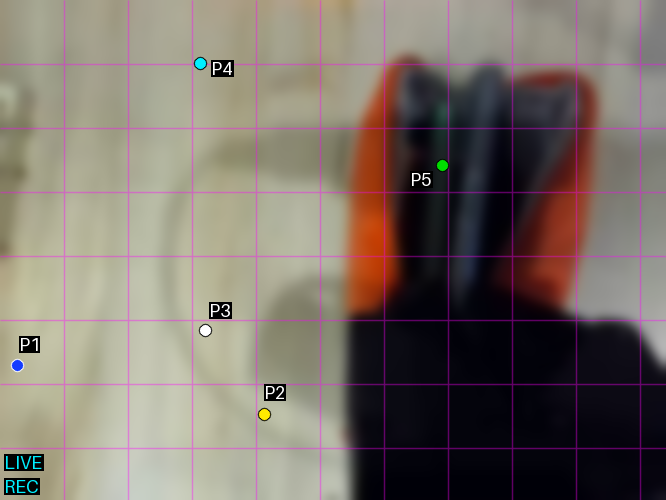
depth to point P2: 301 millimetres
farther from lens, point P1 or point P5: Point P1
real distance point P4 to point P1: 218 millimetres
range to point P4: 292 millimetres
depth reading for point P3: 302 millimetres
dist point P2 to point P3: 61 millimetres
